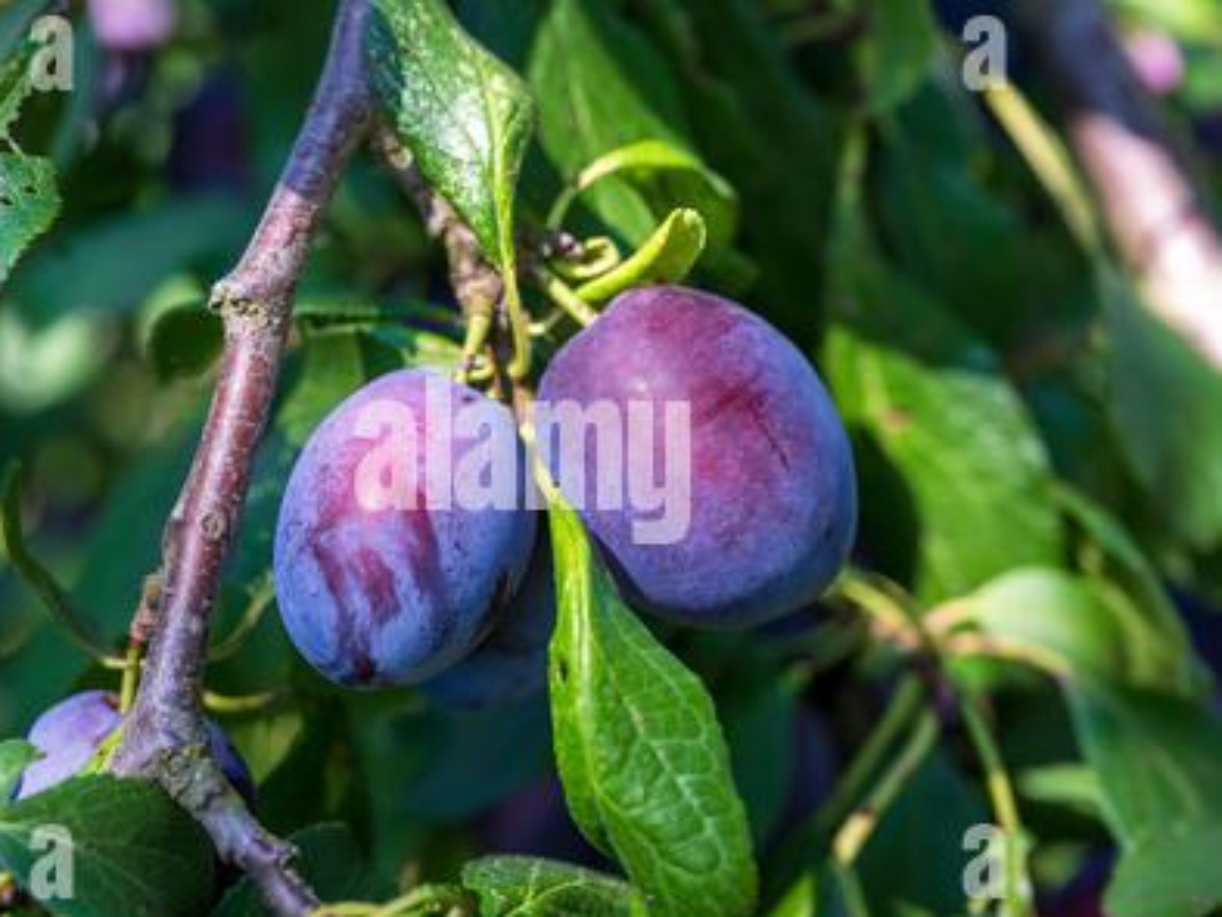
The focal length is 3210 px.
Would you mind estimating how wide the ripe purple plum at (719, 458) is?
Approximately 0.042 metres.
